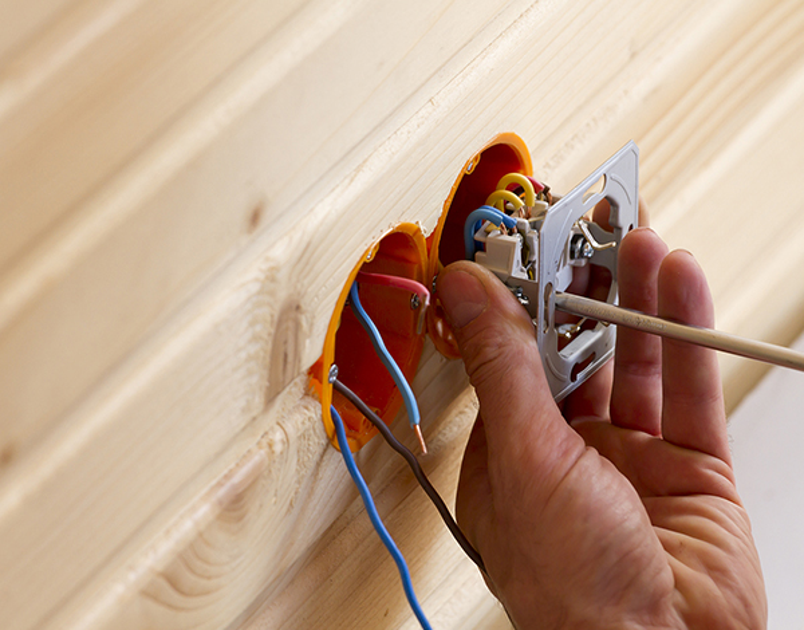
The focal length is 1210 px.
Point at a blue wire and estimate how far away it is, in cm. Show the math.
Pixel: (385, 355)
Opposite edges: (350, 288), (418, 422)
Size in pixels = √((418 − 350)² + (422 − 288)²) = 150 px
Physical size ≈ 4.7 cm
Depth = focal length × physical size ÷ size in pixels = 1210 × 4.7 ÷ 150 = 37.9 cm
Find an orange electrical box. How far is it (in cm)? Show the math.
Pixel: (395, 302)
Opposite edges: (326, 428), (508, 133)
Size in pixels = √((508 − 326)² + (428 − 133)²) = 347 px
Physical size ≈ 11.9 cm
Depth = focal length × physical size ÷ size in pixels = 1210 × 11.9 ÷ 347 = 41.5 cm
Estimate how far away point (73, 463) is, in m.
0.309
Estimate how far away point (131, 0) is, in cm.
29.2
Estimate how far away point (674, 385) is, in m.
0.431
